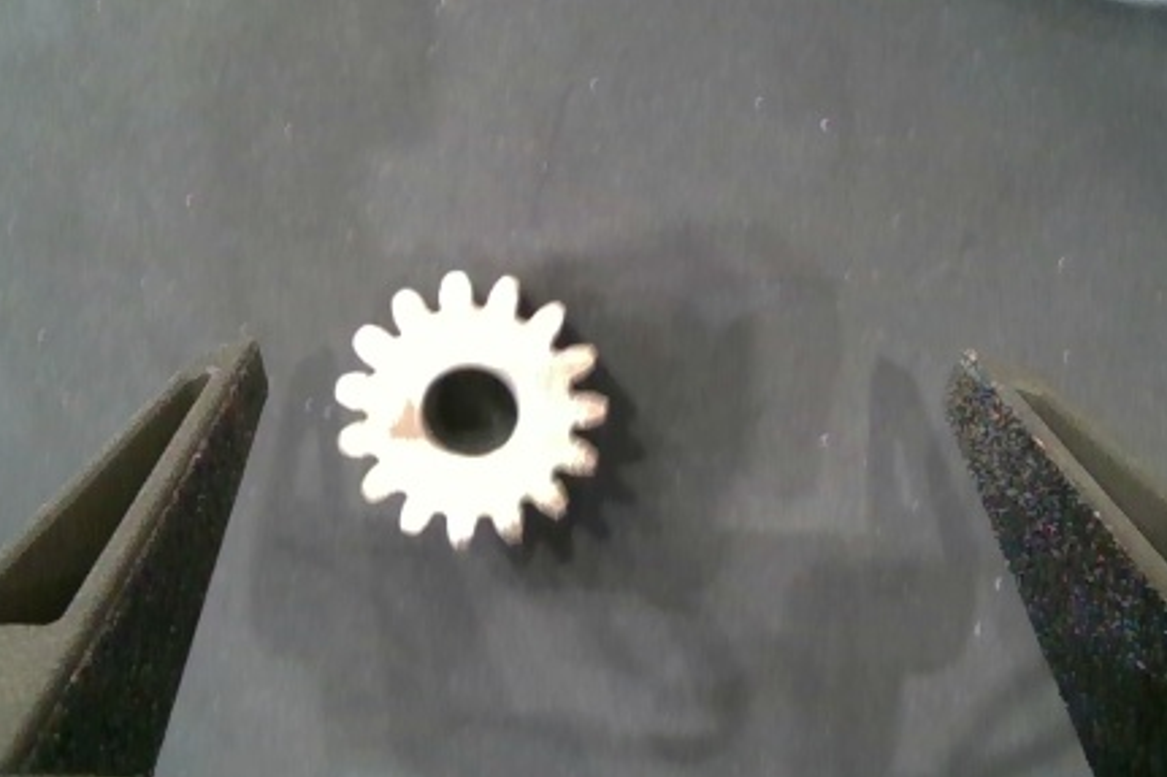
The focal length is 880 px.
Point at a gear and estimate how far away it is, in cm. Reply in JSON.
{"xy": [475, 410], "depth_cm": 16.0}
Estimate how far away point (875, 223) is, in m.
0.161
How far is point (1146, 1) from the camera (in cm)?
15.8
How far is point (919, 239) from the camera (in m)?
0.162
